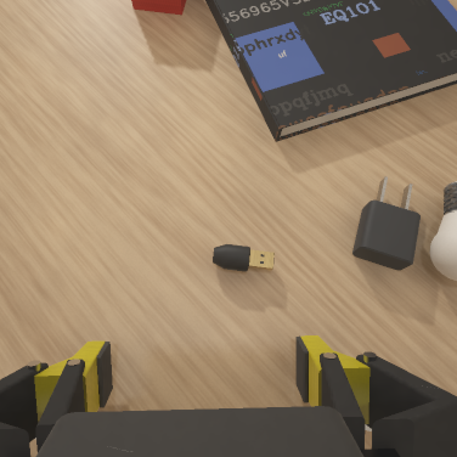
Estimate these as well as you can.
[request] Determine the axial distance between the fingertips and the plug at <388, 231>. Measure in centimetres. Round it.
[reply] 2 cm ahead.
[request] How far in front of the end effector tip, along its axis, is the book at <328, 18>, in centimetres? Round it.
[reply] Estimated 9 cm.
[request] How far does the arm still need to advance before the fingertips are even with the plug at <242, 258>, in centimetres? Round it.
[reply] About 2 cm along the axis.
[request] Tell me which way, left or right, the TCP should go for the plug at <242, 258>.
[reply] Confirmed: right.
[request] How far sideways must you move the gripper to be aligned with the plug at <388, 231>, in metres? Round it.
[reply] My estimate is 0.09 m right.
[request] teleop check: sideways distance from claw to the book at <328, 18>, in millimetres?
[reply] Approximately 78 mm right.
